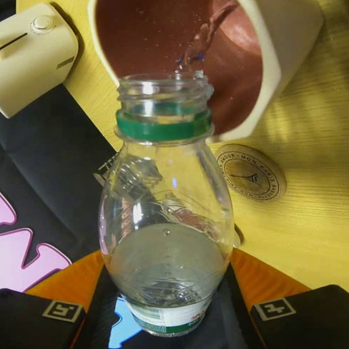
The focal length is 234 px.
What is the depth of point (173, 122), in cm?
7.1
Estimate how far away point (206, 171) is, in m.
0.080
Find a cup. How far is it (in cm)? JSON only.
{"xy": [208, 36], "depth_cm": 13.6}
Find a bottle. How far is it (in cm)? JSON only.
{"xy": [165, 222], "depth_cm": 7.6}
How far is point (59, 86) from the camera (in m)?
0.583
